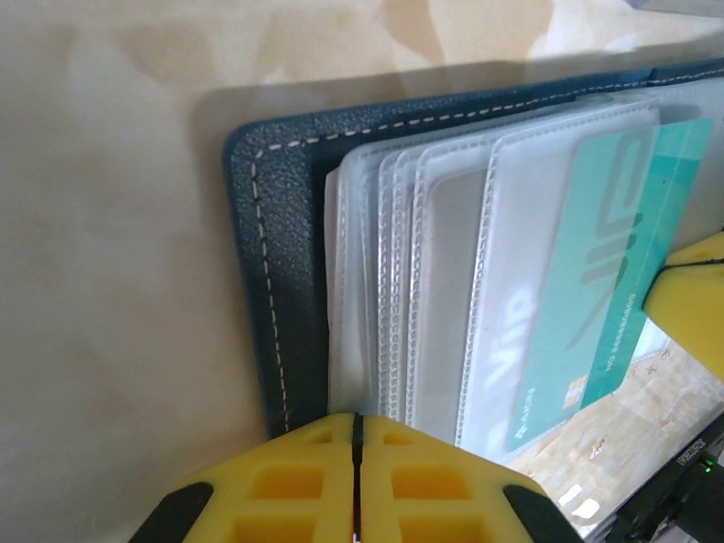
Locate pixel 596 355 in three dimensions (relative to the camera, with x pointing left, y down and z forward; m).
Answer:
(-0.071, 0.024, 0.129)

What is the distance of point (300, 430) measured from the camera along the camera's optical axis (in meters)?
0.081

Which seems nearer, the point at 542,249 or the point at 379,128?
the point at 379,128

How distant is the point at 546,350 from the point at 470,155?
62mm

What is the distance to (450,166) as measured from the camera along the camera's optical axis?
0.069 metres

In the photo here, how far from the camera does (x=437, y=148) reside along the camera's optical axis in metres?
0.067

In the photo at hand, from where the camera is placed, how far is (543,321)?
0.104 metres

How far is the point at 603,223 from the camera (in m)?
0.100

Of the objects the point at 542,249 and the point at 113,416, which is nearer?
the point at 113,416

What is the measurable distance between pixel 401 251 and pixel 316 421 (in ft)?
0.127

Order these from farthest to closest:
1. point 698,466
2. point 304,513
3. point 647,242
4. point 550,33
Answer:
point 698,466 > point 647,242 > point 550,33 > point 304,513

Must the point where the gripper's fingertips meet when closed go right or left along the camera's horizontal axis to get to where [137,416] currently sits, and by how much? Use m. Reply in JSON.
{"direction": "left", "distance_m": 0.035}

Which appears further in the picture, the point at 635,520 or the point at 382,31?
the point at 635,520

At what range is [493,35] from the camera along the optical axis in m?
0.078

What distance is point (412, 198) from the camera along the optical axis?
0.068 meters

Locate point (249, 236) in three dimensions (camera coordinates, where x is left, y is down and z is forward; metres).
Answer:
(0.015, -0.006, 0.065)

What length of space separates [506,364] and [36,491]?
9.1 centimetres

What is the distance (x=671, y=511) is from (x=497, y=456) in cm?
34.9

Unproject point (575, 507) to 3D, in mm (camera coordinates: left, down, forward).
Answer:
(-121, 128, 242)

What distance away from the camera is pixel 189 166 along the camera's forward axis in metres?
0.059

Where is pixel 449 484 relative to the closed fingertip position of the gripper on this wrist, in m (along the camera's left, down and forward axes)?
(-0.014, -0.001, -0.024)

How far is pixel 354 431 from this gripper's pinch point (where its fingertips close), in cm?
1.5

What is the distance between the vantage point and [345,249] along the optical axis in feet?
0.225

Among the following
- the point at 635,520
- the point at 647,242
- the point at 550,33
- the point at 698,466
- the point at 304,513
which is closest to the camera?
the point at 304,513

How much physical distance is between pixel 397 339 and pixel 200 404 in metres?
0.036

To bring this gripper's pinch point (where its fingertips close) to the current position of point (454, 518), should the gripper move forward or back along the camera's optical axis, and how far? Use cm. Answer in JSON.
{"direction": "back", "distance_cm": 3.6}
